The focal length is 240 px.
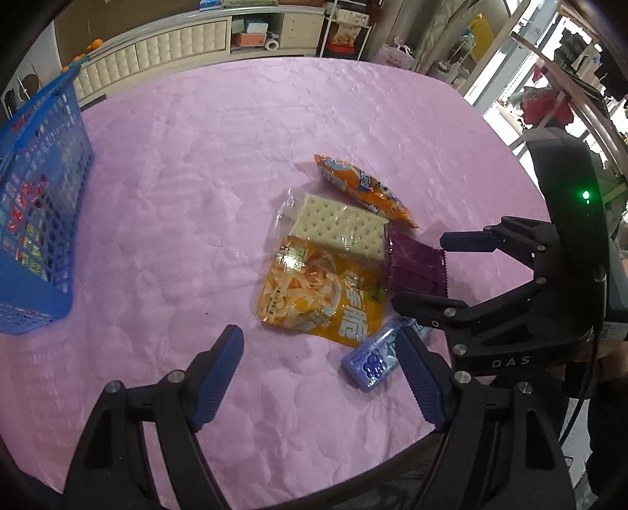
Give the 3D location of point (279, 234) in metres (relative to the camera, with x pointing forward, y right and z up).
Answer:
(0.172, -0.028, 0.021)

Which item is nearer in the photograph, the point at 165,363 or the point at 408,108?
the point at 165,363

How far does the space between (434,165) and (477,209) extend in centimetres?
7.5

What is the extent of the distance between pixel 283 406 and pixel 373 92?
39.0 cm

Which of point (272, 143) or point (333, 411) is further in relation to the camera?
point (272, 143)

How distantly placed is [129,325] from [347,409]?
0.507ft

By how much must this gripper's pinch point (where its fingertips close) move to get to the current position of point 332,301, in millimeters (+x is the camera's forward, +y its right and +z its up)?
(31, 10, 9)

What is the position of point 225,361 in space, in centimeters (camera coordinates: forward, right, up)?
(9.0, -3.9, -4.1)

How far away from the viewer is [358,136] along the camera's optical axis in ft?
0.766

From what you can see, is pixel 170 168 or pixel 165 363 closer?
pixel 165 363

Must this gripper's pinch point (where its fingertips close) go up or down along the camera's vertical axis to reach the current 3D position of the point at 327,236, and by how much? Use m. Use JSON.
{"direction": "up", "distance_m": 0.054}

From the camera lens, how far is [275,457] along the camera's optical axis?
0.379 ft

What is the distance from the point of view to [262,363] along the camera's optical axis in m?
0.138

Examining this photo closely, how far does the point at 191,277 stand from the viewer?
14.6 centimetres

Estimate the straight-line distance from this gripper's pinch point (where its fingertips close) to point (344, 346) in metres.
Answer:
0.036

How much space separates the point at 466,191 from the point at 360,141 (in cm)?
14.5

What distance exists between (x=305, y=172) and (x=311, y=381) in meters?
0.165

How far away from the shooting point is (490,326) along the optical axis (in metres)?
0.117

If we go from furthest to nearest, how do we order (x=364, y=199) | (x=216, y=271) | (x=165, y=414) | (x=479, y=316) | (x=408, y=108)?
(x=408, y=108)
(x=364, y=199)
(x=216, y=271)
(x=479, y=316)
(x=165, y=414)

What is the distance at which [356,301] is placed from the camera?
0.548 ft

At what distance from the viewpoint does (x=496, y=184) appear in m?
0.275

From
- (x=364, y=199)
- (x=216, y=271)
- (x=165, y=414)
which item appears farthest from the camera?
(x=364, y=199)

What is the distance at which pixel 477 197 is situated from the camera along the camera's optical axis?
24.9 cm

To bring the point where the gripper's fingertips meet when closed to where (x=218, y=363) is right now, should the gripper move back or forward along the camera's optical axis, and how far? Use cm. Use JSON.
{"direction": "back", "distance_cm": 4.7}

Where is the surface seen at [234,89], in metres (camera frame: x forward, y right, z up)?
(0.222, -0.102, 0.212)

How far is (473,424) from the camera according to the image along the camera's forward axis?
0.048 meters

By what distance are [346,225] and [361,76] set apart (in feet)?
1.002
